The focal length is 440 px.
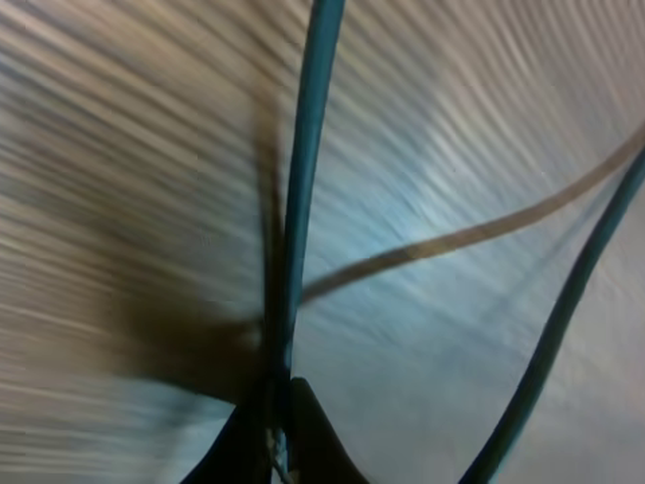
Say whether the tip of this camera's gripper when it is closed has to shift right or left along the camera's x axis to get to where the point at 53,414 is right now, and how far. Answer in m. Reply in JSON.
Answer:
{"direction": "left", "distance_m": 0.040}

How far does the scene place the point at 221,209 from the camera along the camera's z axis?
7.3 cm

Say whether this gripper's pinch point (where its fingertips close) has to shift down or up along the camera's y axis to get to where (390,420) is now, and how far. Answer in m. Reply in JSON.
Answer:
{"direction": "down", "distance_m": 0.018}

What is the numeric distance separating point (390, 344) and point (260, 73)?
7.4 centimetres

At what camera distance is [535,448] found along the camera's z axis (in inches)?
7.58

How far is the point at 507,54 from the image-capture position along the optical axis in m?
0.086

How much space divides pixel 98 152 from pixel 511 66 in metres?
0.077

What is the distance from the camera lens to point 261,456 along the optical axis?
0.061m

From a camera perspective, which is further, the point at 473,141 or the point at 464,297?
the point at 464,297

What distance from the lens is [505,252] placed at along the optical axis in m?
0.116

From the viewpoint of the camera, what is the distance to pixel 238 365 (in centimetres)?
9.1

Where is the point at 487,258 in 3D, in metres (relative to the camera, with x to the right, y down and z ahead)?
(0.041, 0.004, 0.113)

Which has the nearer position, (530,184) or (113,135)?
(113,135)

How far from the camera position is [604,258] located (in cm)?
14.0

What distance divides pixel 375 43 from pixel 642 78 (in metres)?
0.076

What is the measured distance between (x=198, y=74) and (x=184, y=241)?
0.088 ft

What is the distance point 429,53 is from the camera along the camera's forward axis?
0.255 feet

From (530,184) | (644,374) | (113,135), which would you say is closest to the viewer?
(113,135)

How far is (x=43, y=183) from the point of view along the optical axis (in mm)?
58

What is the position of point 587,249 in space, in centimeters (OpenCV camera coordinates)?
(7.6, 0.2, 13.3)

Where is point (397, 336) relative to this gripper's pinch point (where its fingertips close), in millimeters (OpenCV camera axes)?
(28, -10, 17)

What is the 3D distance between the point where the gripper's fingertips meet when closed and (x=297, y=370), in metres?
0.008

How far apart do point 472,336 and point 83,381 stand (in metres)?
0.100

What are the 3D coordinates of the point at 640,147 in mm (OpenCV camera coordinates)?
(83, -25, 122)

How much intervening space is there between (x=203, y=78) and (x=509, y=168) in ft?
0.235

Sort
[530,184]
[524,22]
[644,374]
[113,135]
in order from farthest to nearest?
1. [644,374]
2. [530,184]
3. [524,22]
4. [113,135]

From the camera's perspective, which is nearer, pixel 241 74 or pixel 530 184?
pixel 241 74
